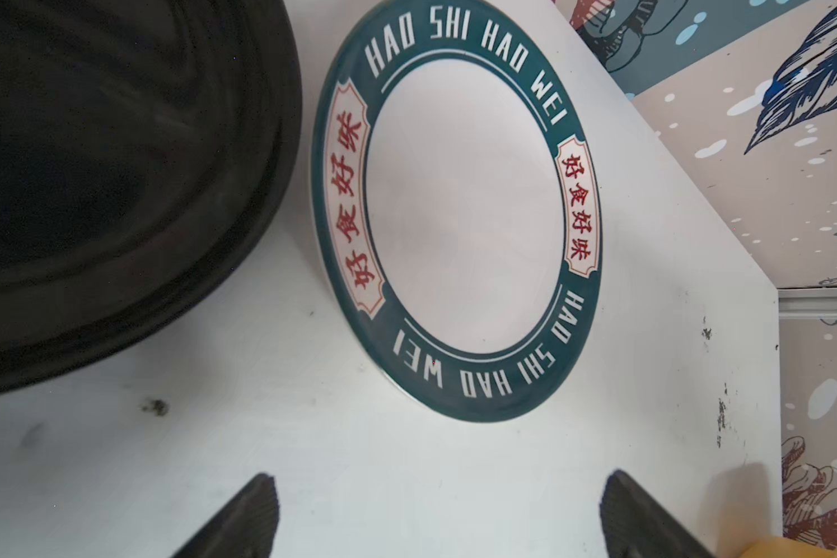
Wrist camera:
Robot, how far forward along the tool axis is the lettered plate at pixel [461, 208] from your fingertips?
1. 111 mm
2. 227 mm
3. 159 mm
1. 111 mm

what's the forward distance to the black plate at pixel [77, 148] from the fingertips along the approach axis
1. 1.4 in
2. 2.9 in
1. 1.4 in

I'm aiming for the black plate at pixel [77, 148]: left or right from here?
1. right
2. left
2. left

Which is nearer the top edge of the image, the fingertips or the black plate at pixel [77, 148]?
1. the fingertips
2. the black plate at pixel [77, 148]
2. the black plate at pixel [77, 148]

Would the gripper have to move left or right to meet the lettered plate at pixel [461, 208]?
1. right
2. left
1. right

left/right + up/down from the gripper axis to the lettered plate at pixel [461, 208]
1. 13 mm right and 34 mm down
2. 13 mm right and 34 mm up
2. 13 mm right and 34 mm up

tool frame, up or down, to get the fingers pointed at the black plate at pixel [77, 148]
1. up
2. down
1. up

